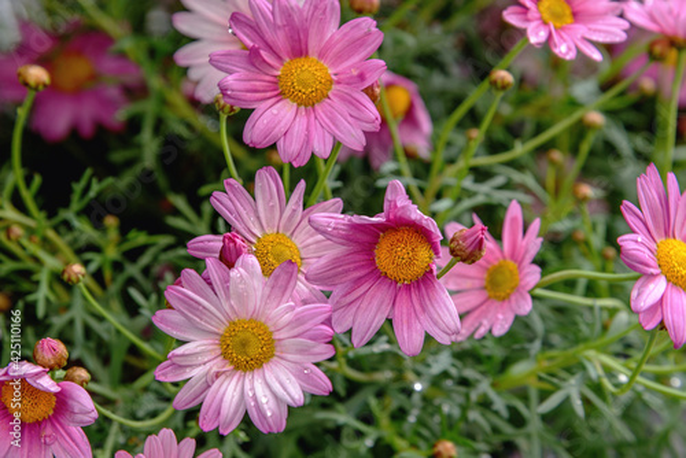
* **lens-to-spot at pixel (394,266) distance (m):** 0.301
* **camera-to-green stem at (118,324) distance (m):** 0.328
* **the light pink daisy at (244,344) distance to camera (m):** 0.298
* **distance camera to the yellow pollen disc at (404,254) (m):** 0.297
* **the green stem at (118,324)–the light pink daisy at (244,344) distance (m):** 0.050
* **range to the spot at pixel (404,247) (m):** 0.297
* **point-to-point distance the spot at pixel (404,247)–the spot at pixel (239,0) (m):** 0.105
